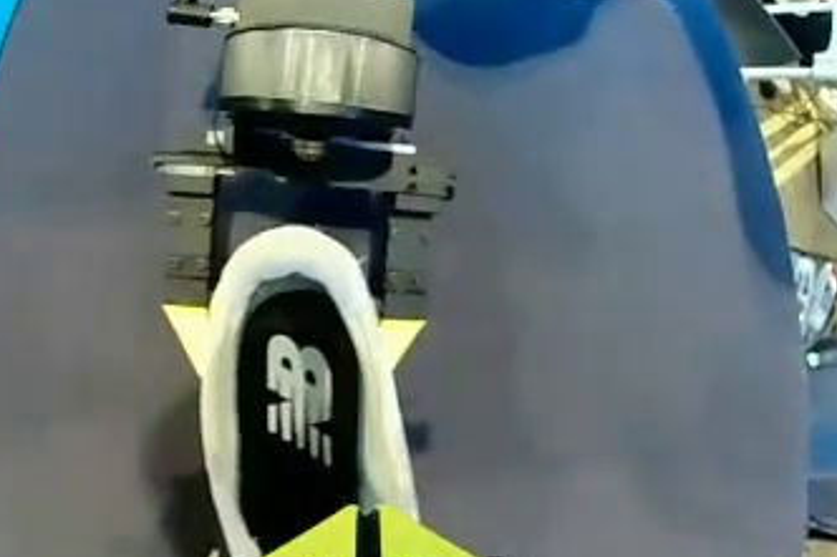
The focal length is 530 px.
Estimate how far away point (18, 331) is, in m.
0.262
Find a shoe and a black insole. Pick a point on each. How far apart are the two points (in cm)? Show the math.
Shoe: at (306, 442), depth ≈ 23.9 cm
Black insole: at (301, 361), depth ≈ 24.3 cm
Offset across the image ≈ 3.7 cm
Depth offset = 24.3 − 23.9 = 0.4 cm
Straight-line distance = √(offset across the image² + depth offset²) = √(3.7² + 0.4²) = 3.7 cm
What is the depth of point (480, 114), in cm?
33.1
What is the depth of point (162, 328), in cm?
27.6
